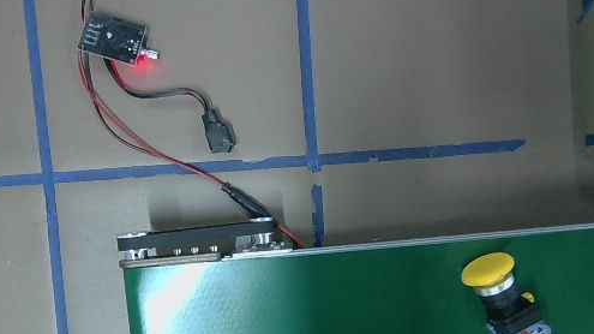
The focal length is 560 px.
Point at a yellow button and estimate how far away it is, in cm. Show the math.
Pixel: (491, 269)
Opposite edges: (463, 283), (512, 258)
Size in pixels = sqrt((512 - 463)^2 + (283 - 258)^2) = 55 px
Actual size ≈ 4.0 cm
Distance from the camera = focal length * actual size / size in pixels = 560 * 4.0 / 55 = 40.7 cm
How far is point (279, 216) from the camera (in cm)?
49.8
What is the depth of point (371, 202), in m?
0.49
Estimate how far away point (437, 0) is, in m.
0.48
